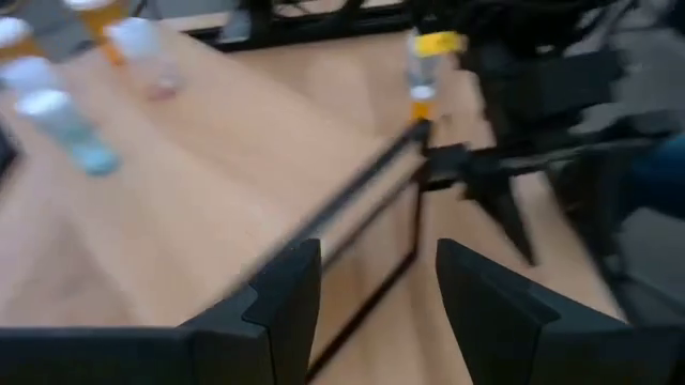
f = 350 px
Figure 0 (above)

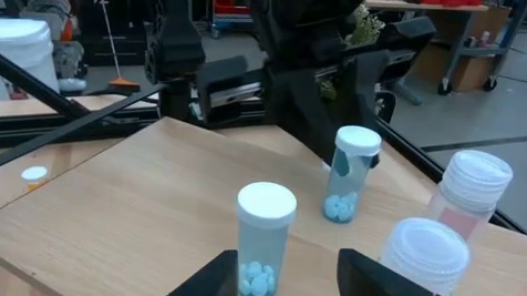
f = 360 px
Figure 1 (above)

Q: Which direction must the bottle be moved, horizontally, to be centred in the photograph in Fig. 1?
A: left
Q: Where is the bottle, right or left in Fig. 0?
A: left
